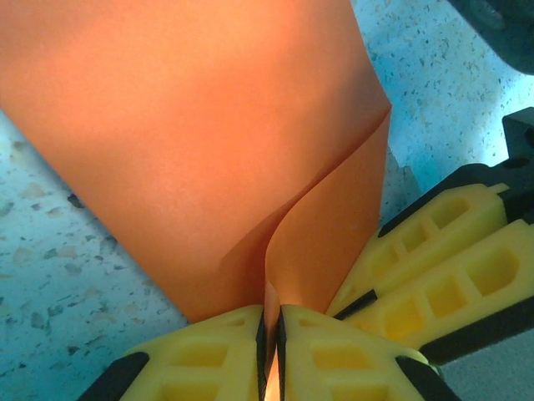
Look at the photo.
Moving straight along its axis, the tool tip reaches the level of the orange paper near (x=218, y=129) after 16mm.
The horizontal and vertical correction to target the orange paper near (x=218, y=129) is 14mm to the left and 51mm up.
